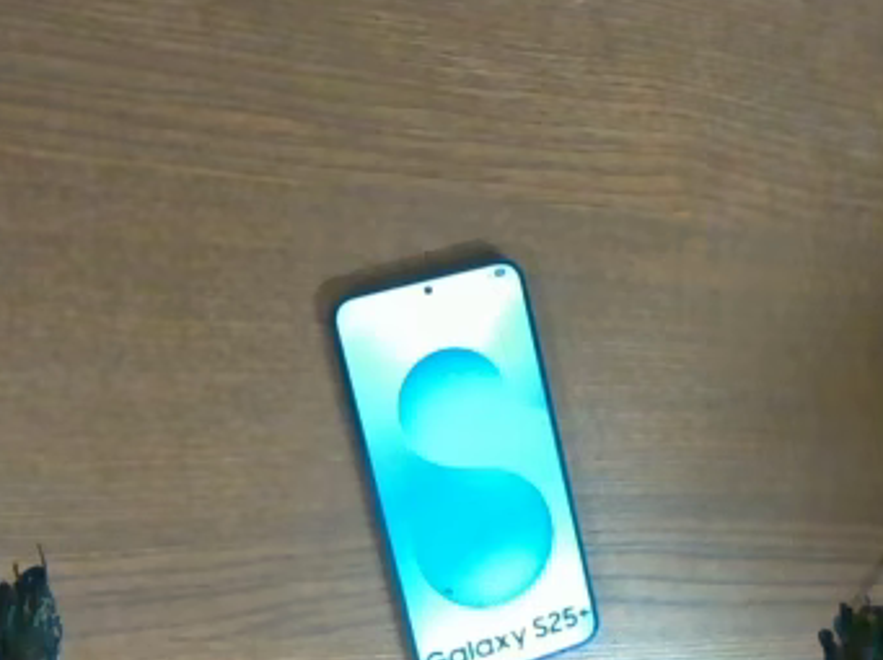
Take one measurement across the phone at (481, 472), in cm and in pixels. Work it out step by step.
Physical size ≈ 7.3 cm
Opposite edges: (375, 497), (559, 454)
Size in the image = sqrt((559 - 375)^2 + (497 - 454)^2) = 189 px
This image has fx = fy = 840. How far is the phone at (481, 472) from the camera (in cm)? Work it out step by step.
Depth = focal length * physical size / size in the image = 840 * 7.3 / 189 = 32.4 cm
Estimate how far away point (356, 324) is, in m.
0.308
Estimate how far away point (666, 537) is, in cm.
35.6
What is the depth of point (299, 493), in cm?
31.5
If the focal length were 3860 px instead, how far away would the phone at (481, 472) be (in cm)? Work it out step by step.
Depth = focal length * physical size / size in the image = 3860 * 7.3 / 189 = 149.1 cm
